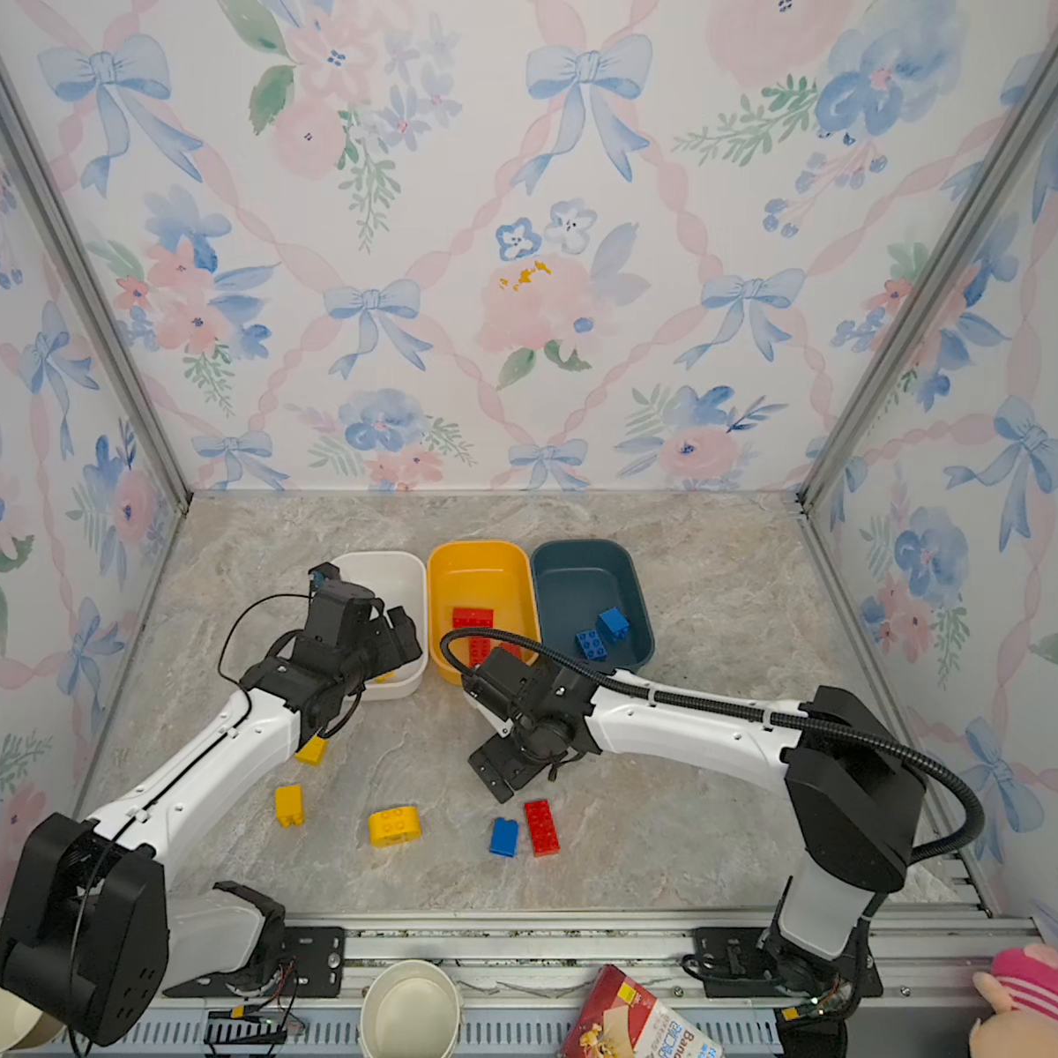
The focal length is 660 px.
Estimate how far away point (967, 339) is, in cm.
89.6
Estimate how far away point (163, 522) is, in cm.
122.8
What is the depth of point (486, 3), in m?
0.721
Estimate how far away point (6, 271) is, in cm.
79.5
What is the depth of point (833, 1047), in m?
0.713
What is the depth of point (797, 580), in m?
1.110
